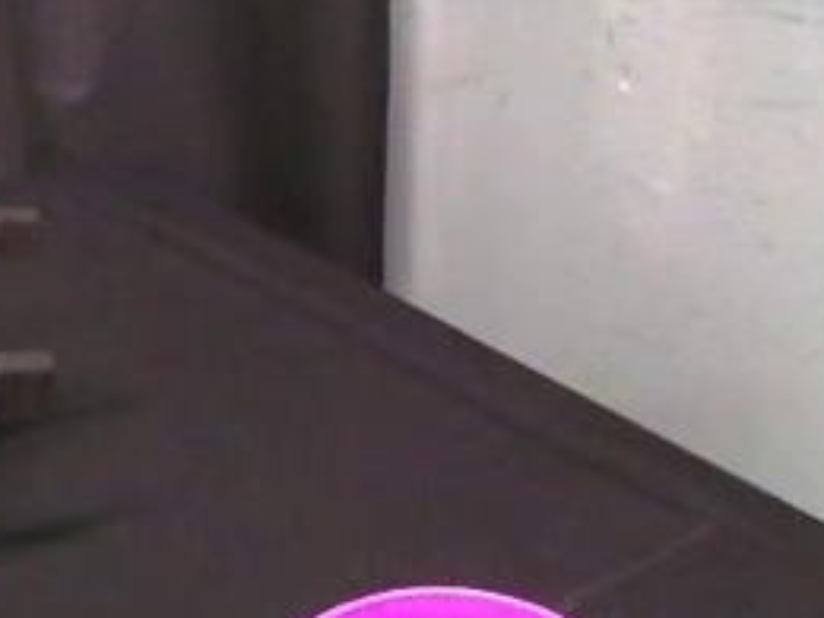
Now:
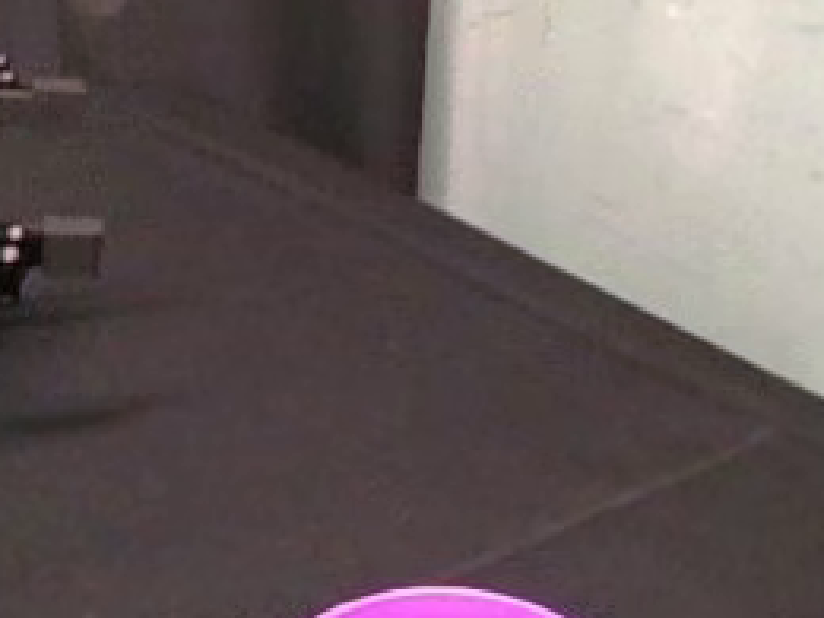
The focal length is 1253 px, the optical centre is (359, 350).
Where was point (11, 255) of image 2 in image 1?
out of view
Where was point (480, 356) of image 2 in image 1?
[431, 455]
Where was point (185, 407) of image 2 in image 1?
[142, 519]
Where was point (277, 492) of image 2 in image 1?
[230, 608]
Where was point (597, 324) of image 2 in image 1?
[547, 417]
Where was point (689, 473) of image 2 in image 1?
[632, 575]
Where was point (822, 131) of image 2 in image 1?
[770, 204]
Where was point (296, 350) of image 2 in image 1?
[252, 453]
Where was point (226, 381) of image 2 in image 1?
[183, 490]
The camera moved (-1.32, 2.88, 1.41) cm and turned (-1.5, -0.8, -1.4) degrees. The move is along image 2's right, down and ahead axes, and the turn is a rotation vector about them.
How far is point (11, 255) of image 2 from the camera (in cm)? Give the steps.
In image 1: out of view, so can't triangulate
Estimated depth ≈ 37.3 cm
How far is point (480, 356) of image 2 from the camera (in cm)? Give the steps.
In image 1: (431, 455)
Lens distortion: small
Corrected for the turn = (431, 455) rotated by (1.5, 0.8, 1.4) degrees = (446, 424)
Parallax in y = 424 - 356 = 68 px
Pixels from centre = 424 - 350 = 74 px
Depth = (focal length * move down - pixels from centre * move ahead) / parallax = (1253 * 2.88 - 74 * 1.41) / 68 = (3608.64 - 104.34) / 68 = 3504.3 / 68 = 51.5 cm
